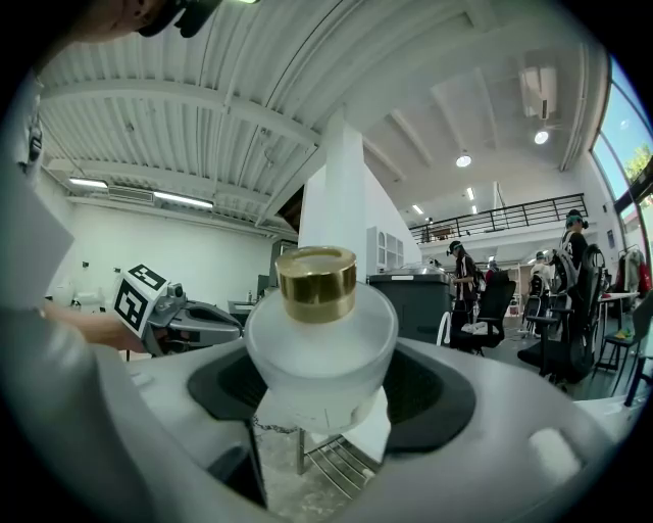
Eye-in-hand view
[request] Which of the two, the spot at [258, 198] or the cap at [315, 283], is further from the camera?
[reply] Probably the spot at [258, 198].
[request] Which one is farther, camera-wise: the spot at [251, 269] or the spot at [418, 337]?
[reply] the spot at [251, 269]
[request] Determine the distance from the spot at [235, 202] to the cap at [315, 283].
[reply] Roughly 3.33 m in a straight line.
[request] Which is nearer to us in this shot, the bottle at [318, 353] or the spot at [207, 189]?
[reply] The bottle at [318, 353] is nearer the lens.
